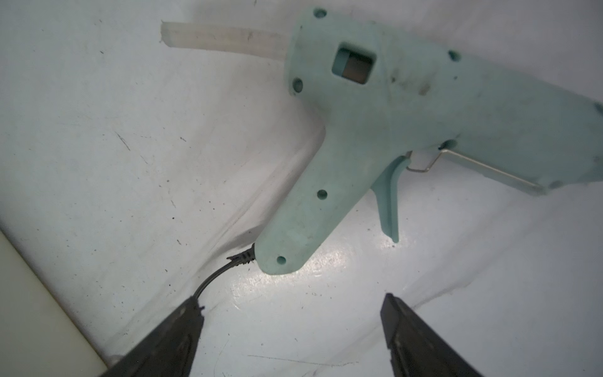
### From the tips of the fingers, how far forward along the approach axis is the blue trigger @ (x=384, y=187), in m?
0.041

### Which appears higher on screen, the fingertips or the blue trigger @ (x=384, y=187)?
the blue trigger @ (x=384, y=187)

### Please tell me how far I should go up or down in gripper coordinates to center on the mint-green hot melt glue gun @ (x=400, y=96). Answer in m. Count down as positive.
-0.081

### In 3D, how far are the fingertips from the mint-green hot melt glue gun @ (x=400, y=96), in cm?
9.8

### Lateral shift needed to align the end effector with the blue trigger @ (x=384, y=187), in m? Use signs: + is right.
+0.049

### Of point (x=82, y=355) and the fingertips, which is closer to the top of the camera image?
the fingertips

